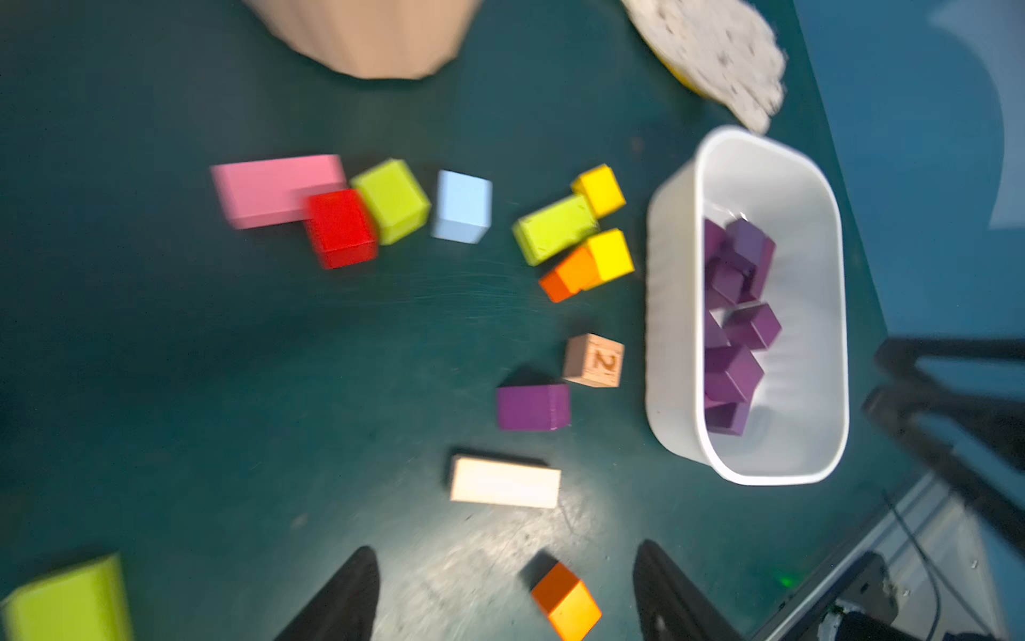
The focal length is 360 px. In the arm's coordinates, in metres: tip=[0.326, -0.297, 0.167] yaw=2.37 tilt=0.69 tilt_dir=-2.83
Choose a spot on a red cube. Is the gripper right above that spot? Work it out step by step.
Red cube: pixel (343, 236)
Going straight down, the gripper lands at: (422, 460)
Gap right in the image ~ -0.051 m
Gap up in the image ~ 0.120 m
Image right, in the arm's axes = (cos(yaw), sin(yaw)) = (cos(2.37), sin(2.37)) = (-0.717, 0.697)
Image up, in the arm's axes = (-sin(yaw), cos(yaw)) = (-0.697, -0.717)
Move = gap right * image right + gap up * image up = -0.051 * (-0.717, 0.697) + 0.120 * (-0.697, -0.717) = (-0.047, -0.122) m
Goal = tip + move = (0.326, -0.297) + (-0.047, -0.122) = (0.279, -0.419) m
Distance to move = sqrt((-0.047)**2 + (-0.122)**2) = 0.131 m
Lined up (within 0.02 m)? 0.131 >= 0.02, so no
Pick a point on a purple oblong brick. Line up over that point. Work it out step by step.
Purple oblong brick: pixel (734, 372)
Going straight down, the gripper lands at: (422, 460)
Gap right in the image ~ 0.219 m
Gap up in the image ~ 0.055 m
Image right, in the arm's axes = (cos(yaw), sin(yaw)) = (cos(2.37), sin(2.37)) = (-0.717, 0.697)
Image up, in the arm's axes = (-sin(yaw), cos(yaw)) = (-0.697, -0.717)
Move = gap right * image right + gap up * image up = 0.219 * (-0.717, 0.697) + 0.055 * (-0.697, -0.717) = (-0.195, 0.113) m
Goal = tip + move = (0.326, -0.297) + (-0.195, 0.113) = (0.131, -0.184) m
Distance to move = sqrt((-0.195)**2 + 0.113**2) = 0.225 m
Lined up already (within 0.02 m)? 0.225 >= 0.02, so no
